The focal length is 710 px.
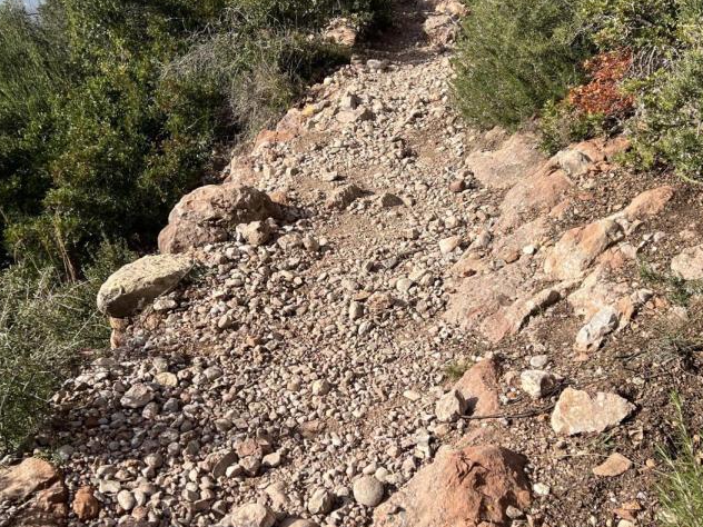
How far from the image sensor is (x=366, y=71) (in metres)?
10.5

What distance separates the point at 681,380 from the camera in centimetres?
442

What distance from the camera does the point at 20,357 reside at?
502 cm

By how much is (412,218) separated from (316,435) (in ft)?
10.0

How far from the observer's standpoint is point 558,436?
4.43 m

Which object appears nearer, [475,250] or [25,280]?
[475,250]

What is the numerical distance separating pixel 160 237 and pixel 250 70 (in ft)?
13.8

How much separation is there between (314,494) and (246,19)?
8.78 meters

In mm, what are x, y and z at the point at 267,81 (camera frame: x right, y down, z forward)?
(-1244, -2689, 10320)

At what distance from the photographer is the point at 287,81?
10364 mm

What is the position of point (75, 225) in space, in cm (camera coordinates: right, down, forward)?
(-353, -49, 886)

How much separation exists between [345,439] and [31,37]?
1326 cm

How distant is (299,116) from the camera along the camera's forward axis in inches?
388

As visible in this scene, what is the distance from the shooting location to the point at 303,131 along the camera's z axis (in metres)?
9.52

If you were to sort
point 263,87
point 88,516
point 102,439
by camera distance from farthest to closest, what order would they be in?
point 263,87
point 102,439
point 88,516

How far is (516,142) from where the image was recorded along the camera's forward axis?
7639 mm

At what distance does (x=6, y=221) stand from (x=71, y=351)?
4640mm

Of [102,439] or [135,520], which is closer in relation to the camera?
[135,520]

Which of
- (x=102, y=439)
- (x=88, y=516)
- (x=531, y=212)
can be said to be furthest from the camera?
(x=531, y=212)

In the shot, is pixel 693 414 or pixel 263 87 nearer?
pixel 693 414

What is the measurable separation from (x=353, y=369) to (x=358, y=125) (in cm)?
448

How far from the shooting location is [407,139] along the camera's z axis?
8878mm

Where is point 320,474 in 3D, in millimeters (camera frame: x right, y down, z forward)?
(-206, 1393, 4718)
